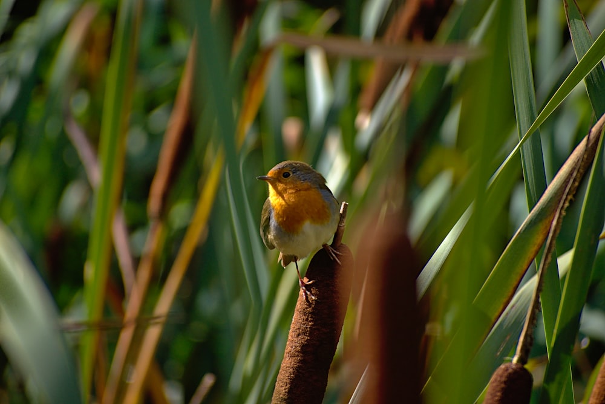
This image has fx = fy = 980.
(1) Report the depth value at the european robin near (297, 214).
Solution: 82.8cm
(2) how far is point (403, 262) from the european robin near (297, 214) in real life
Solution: 35.5cm
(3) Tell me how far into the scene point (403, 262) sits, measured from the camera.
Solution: 47.7cm
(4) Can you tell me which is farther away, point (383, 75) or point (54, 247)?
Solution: point (54, 247)
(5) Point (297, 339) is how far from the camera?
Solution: 61.9cm
